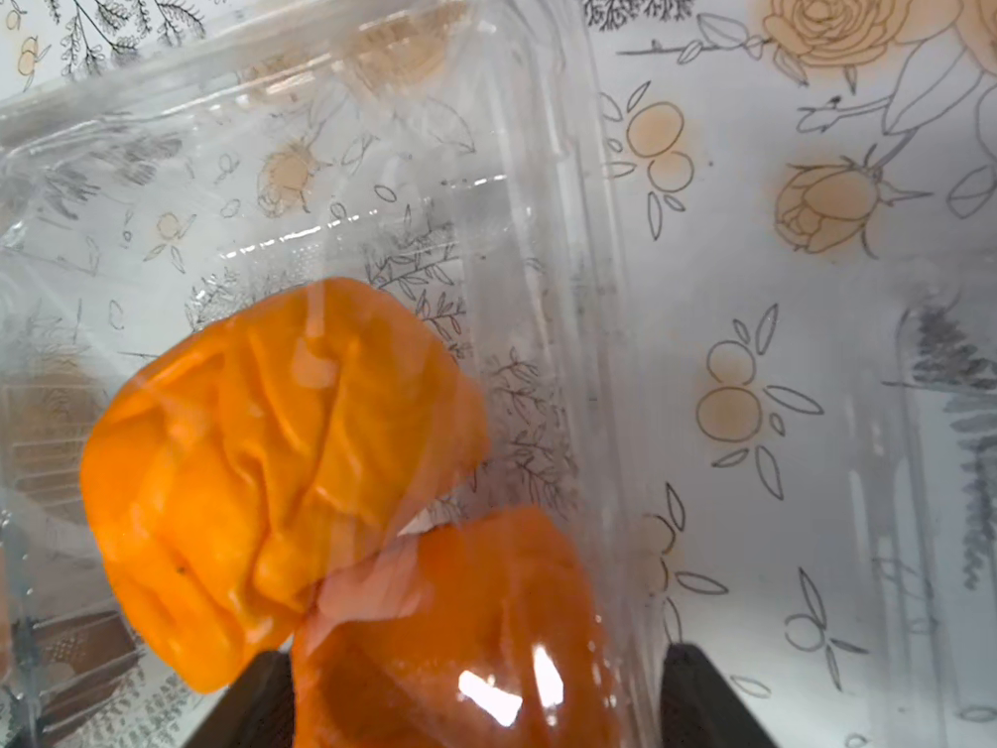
How big is the sideways gap from the hand to the container at <369, 138>, and which way?
Answer:
2.9 cm left
From the gripper's perspective, how far above or below its aim is the container at <369, 138>?
Answer:
4.4 cm up
How long is a straight line from the fingertips to the orange at <283, 439>?
Answer:
5.0 cm
Along the tool's pointing axis, how far past the tip is the container at <369, 138>?
Answer:
12.4 cm
